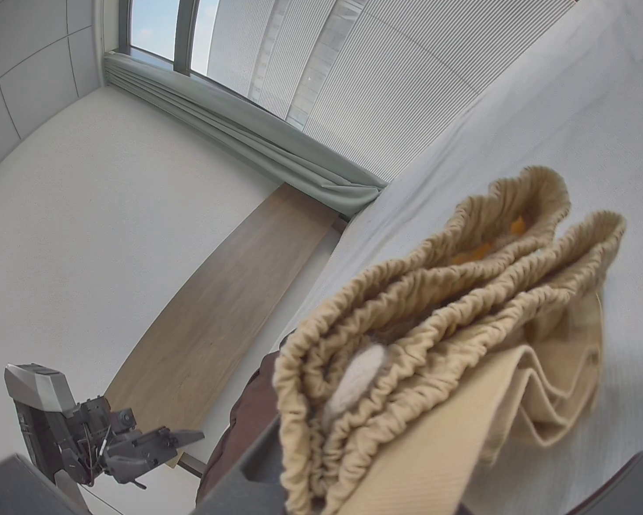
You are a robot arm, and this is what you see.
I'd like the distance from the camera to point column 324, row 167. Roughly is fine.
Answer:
Point column 324, row 167 sits about 115 cm away.
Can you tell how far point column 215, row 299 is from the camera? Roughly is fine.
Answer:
92 cm, roughly.
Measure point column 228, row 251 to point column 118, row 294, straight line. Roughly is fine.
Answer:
Looks like 54 cm.
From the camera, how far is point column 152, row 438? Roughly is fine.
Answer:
It's 21 cm away.
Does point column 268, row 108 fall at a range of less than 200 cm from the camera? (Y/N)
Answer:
Y
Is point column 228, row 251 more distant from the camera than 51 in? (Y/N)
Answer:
N
